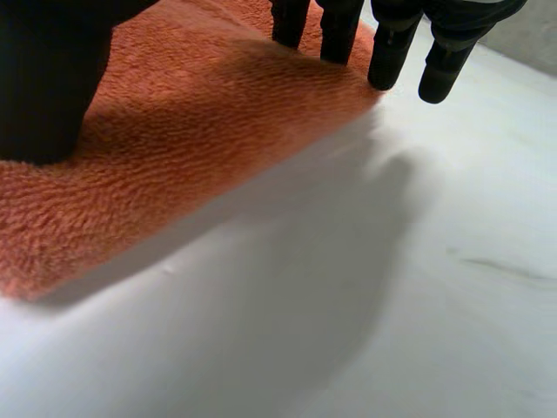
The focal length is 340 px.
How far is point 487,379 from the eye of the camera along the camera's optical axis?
103 mm

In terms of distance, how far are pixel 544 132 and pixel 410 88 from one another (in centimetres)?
12.1

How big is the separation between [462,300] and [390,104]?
160 mm

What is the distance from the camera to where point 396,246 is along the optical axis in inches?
5.45

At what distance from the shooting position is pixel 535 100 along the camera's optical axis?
36.1 cm

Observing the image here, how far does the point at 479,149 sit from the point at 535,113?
0.16 meters

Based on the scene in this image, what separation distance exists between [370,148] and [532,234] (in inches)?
3.55

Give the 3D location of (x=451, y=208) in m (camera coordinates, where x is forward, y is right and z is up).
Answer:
(0.167, 0.086, -0.001)

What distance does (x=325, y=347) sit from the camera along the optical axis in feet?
0.34

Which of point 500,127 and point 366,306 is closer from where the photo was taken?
point 366,306

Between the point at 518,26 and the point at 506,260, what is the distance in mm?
529

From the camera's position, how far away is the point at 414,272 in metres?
0.13

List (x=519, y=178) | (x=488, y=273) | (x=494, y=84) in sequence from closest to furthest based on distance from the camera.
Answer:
(x=488, y=273) → (x=519, y=178) → (x=494, y=84)

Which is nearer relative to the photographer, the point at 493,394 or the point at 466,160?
the point at 493,394

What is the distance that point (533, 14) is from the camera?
1.605 ft

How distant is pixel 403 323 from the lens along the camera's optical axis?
111mm

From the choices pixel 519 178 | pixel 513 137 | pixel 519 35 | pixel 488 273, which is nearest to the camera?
pixel 488 273

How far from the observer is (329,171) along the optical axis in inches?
6.61

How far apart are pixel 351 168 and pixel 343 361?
0.10m

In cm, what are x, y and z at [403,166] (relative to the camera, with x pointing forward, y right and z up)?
(18.5, 6.9, 2.1)

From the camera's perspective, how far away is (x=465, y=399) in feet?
0.32

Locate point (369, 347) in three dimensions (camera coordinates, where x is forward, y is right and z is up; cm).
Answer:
(10.3, 2.8, -4.3)

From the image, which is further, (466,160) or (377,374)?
(466,160)
